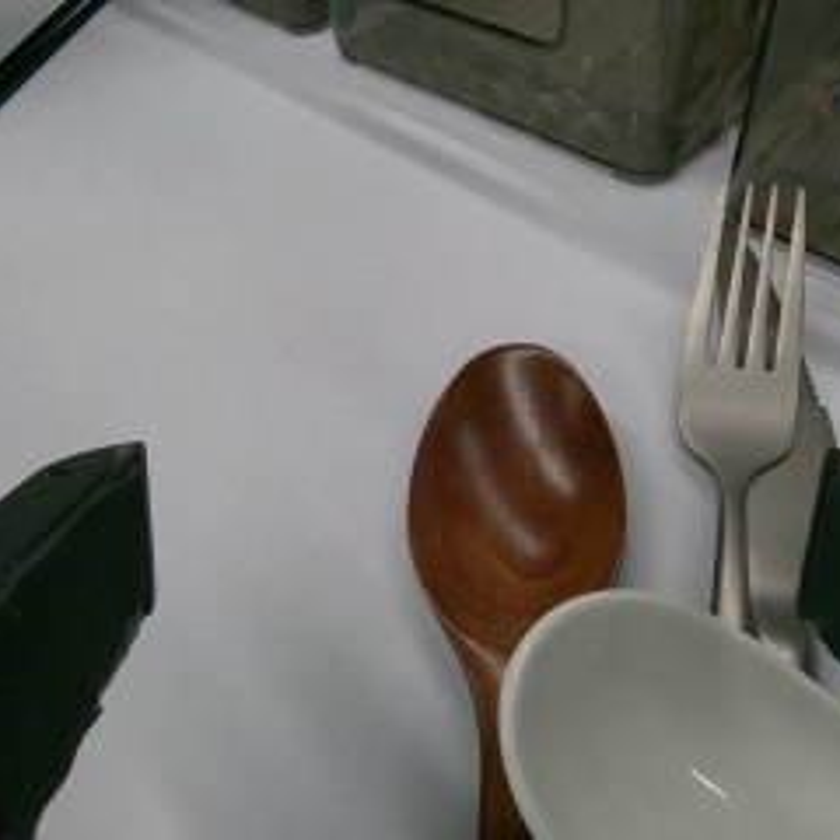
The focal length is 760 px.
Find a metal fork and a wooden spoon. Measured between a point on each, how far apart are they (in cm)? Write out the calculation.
Metal fork: at (740, 379), depth ~ 16.0 cm
Wooden spoon: at (516, 481), depth ~ 14.3 cm
Difference in the image plane ~ 5.4 cm
Depth difference = 16.0 - 14.3 = 1.7 cm
Straight-line distance = sqrt(difference in the image plane**2 + depth difference**2) = sqrt(5.4**2 + 1.7**2) = 5.7 cm
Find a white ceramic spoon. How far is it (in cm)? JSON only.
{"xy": [673, 740], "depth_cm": 10.6}
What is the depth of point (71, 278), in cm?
22.5
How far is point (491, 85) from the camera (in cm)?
23.8
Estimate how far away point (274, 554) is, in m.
0.156
